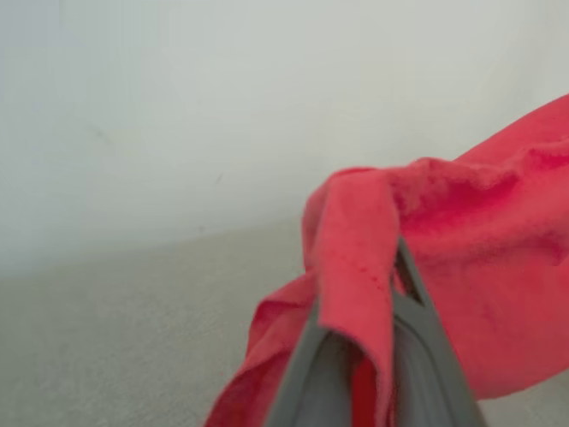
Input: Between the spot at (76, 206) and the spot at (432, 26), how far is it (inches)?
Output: Just about 24.1 inches.
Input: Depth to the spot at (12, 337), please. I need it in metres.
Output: 0.388 metres or so.
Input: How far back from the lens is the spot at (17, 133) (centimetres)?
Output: 52.0 centimetres or so.
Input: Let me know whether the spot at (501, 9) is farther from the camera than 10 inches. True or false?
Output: true
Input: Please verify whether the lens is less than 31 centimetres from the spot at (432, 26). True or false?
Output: false
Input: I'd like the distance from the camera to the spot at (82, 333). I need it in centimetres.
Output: 39.3 centimetres, roughly.
